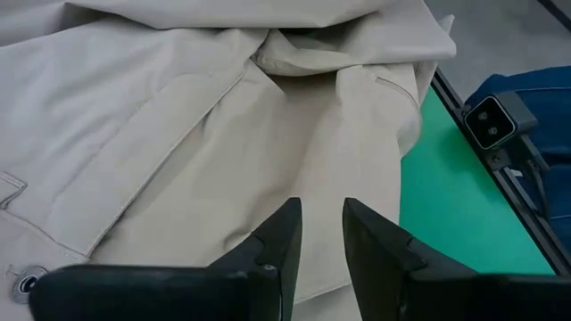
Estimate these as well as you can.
what depth is the spot at pixel (546, 295) at
Round it.
=> Approximately 0.03 meters.
From where the camera stands, is the spot at pixel (364, 306) or the spot at pixel (114, 111) closer?
=> The spot at pixel (364, 306), by the look of it.
What depth does the camera see the spot at pixel (49, 78) at? Round it.
=> Its depth is about 0.22 meters.
Is it the spot at pixel (505, 29) or the spot at pixel (472, 144) that's farther from the camera?
=> The spot at pixel (505, 29) is more distant.
From where this photo was taken, how far away is the spot at pixel (181, 97)? Round it.
=> The depth is 0.23 meters.
I need the actual distance from the spot at pixel (114, 111) to the spot at pixel (364, 306), not the on-screen one. Round it.
=> It comes to 0.23 meters.
